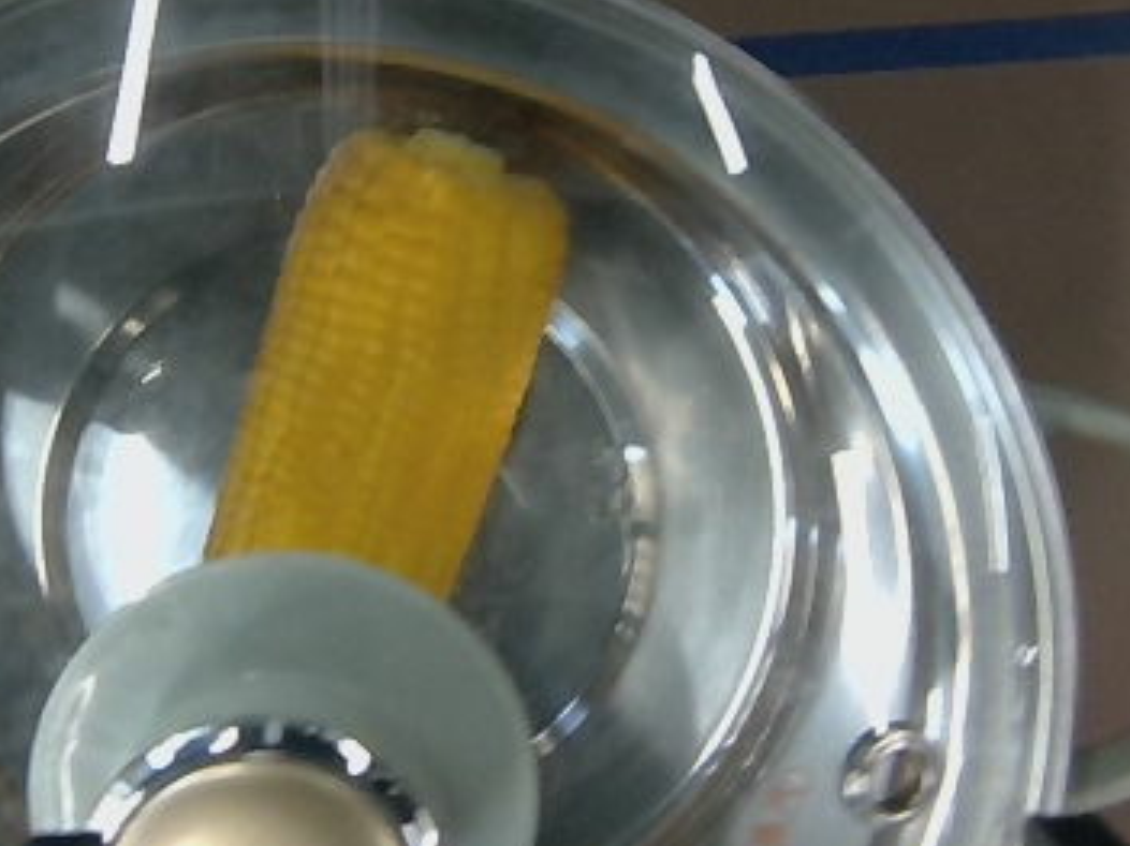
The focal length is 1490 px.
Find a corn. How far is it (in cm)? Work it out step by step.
Pixel: (423, 262)
Edge pixels: (268, 324), (519, 404)
Size in pixels = √((519 - 268)² + (404 - 324)²) = 263 px
True size ≈ 4.9 cm
Depth = focal length · true size / size in pixels = 1490 · 4.9 / 263 = 27.8 cm
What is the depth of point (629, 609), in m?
0.320
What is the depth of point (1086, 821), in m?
0.141
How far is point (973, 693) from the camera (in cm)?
23.5
